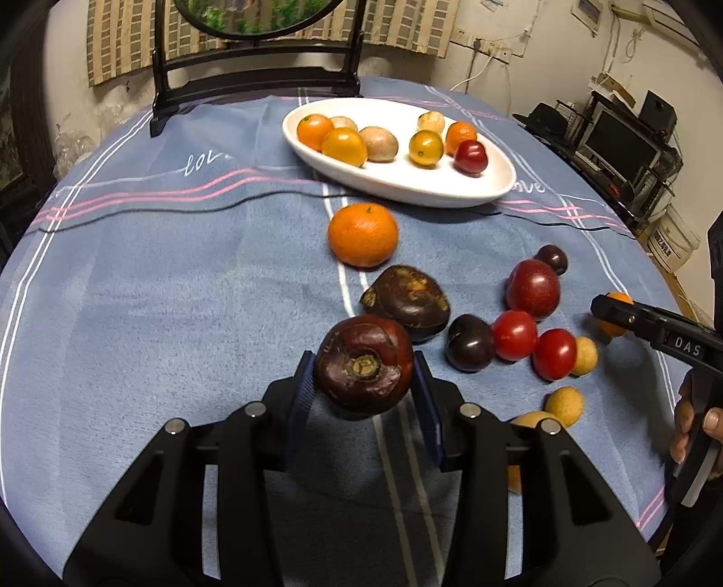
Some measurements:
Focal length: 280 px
<question>Which of the large dark red fruit @ (533, 284) or the orange @ (362, 233) would a right-to-left scan of the image pass over first?</question>
<answer>the large dark red fruit</answer>
<question>After swapping the positions of the large dark red fruit @ (533, 284) and the orange @ (362, 233) in an editor, which side of the orange @ (362, 233) is the large dark red fruit @ (533, 284) on, right or left?</question>
<answer>left</answer>
